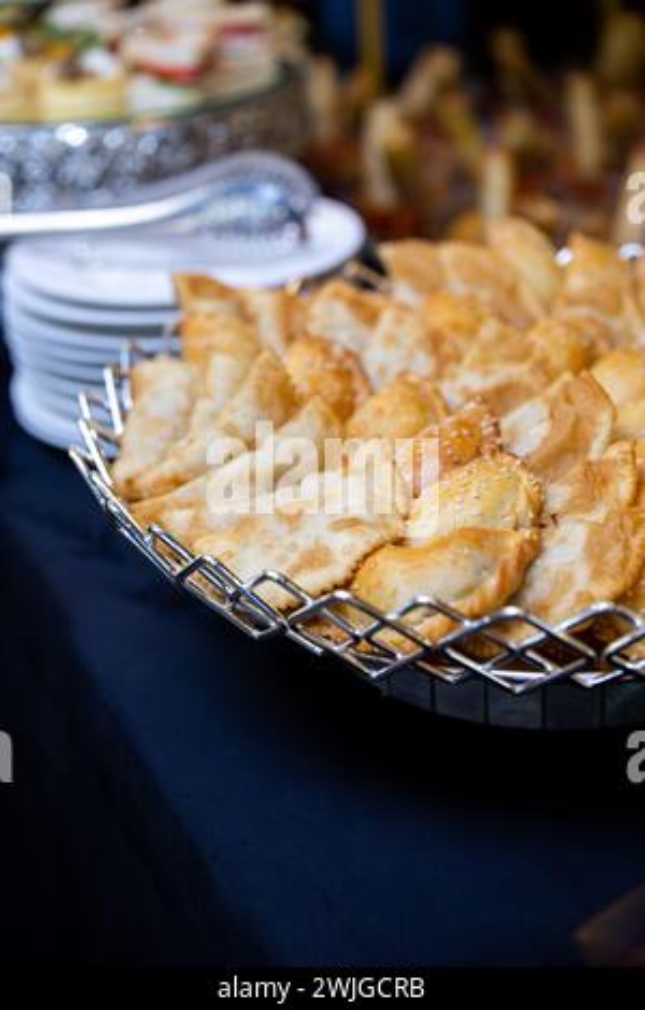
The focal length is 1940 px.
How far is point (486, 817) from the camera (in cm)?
72.9
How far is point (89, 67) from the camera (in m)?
1.377
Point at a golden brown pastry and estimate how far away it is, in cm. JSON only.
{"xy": [314, 531], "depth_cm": 73.5}
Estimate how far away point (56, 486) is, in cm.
103.4
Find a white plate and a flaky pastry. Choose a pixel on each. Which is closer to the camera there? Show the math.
White plate: pixel (153, 263), depth: about 111.1 cm
Flaky pastry: pixel (448, 574), depth: about 69.7 cm
Depths: 69.7 < 111.1
Closer: flaky pastry
